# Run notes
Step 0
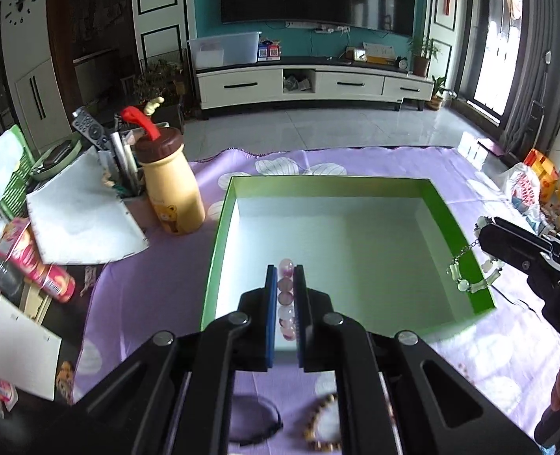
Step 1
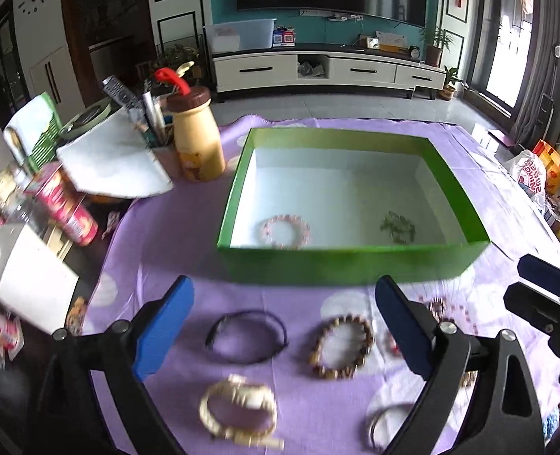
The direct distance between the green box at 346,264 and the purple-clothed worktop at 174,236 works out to 0.216 metres.
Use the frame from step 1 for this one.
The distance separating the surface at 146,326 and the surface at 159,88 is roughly 1.933 metres.
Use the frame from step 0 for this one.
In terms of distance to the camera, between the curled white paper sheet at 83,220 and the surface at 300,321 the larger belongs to the curled white paper sheet at 83,220.
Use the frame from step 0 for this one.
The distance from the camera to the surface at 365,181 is 0.295 metres.
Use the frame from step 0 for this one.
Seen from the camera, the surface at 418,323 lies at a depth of 0.229 metres.
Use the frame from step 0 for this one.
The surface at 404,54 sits 1.614 metres from the camera.
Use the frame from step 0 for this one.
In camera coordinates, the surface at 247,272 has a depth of 0.283 metres.
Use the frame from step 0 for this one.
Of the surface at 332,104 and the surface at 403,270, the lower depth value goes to the surface at 403,270.
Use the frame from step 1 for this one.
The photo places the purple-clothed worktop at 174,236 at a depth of 0.294 metres.
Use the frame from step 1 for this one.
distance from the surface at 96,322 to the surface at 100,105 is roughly 0.415 metres
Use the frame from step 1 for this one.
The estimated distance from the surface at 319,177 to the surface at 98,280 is 0.351 metres.
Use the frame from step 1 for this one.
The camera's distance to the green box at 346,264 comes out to 0.206 metres.
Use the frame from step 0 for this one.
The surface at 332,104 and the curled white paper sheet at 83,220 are 1.920 metres apart.
